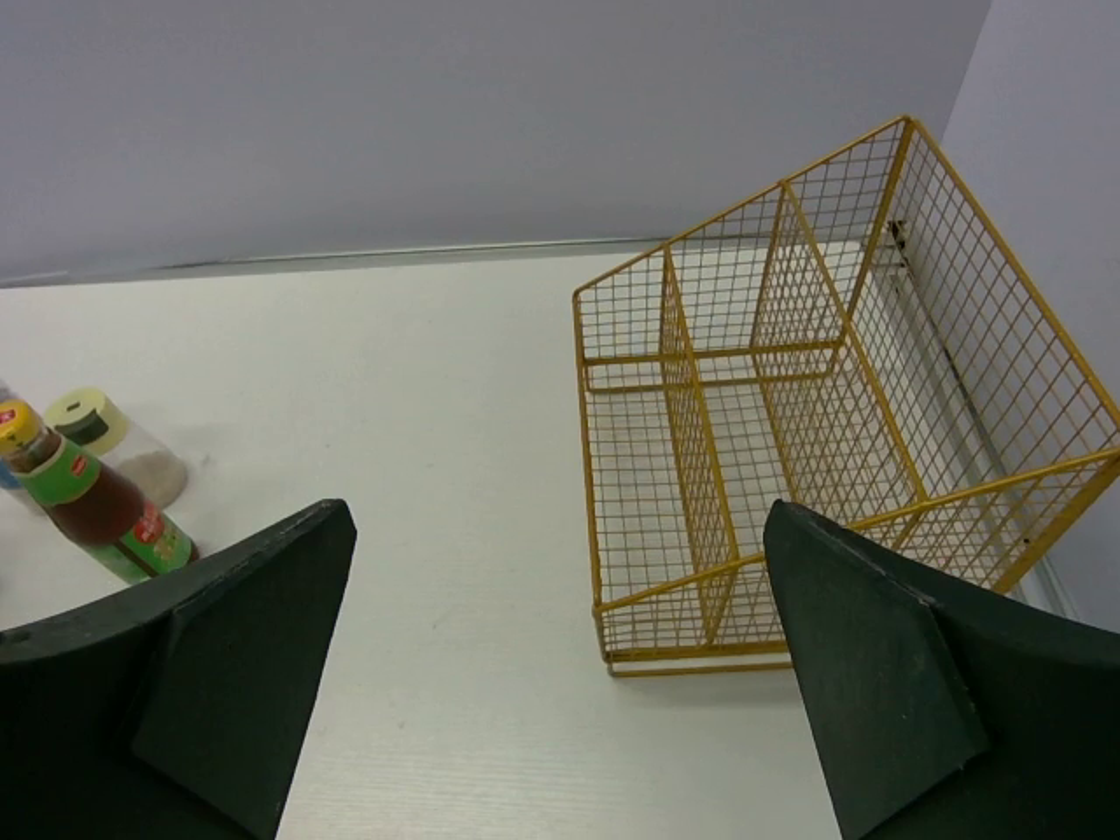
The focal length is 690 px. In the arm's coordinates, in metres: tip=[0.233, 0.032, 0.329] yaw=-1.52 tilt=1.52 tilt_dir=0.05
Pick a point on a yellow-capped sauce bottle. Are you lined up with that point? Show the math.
Yellow-capped sauce bottle: pixel (91, 503)
Spot straight below the gripper: (613, 797)
Offset right in the image ≈ -0.324 m
Offset up in the image ≈ 0.154 m
Image right, in the arm's axes = (cos(yaw), sin(yaw)) = (cos(-1.52), sin(-1.52)) = (0.051, -0.999)
Image up, in the arm's axes = (-sin(yaw), cos(yaw)) = (0.999, 0.051)
Move = offset right × image right + offset up × image up = -0.324 × (0.051, -0.999) + 0.154 × (0.999, 0.051) = (0.137, 0.332) m
Target = tip + move = (0.233, 0.032) + (0.137, 0.332) = (0.370, 0.364) m
Distance to move = √(0.137² + 0.332²) = 0.359 m
Lined up (within 0.02 m)? 0.359 ≥ 0.02, so no
